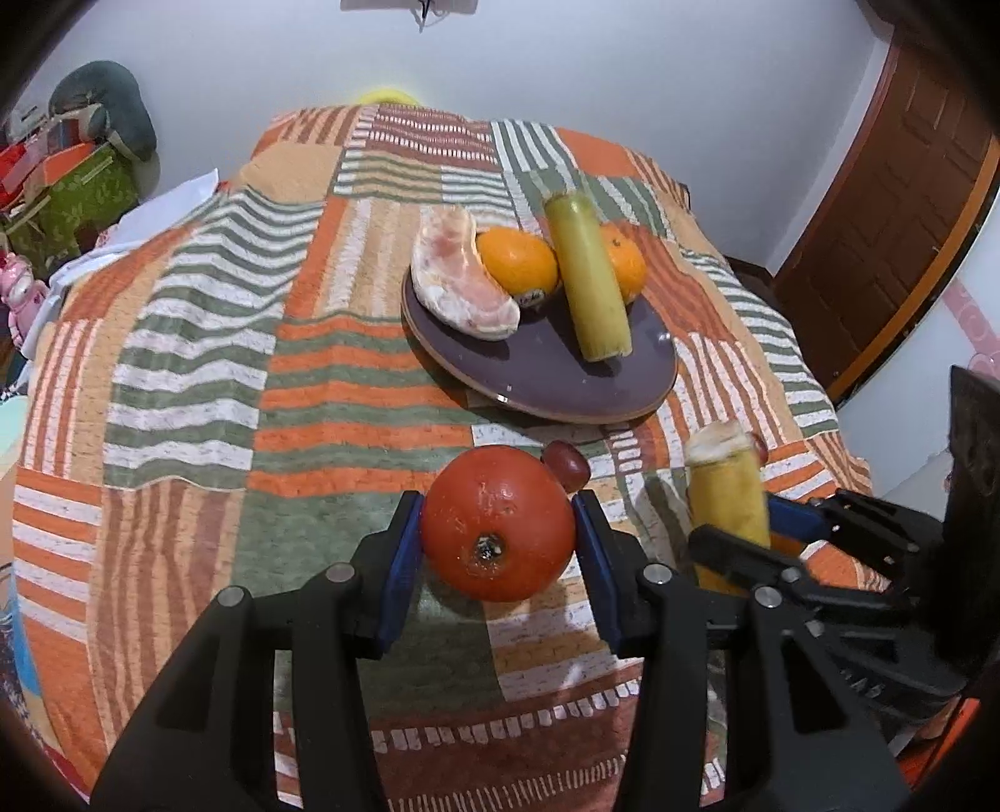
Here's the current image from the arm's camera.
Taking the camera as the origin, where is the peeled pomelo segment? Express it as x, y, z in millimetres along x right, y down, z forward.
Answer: (-26, -75, 220)
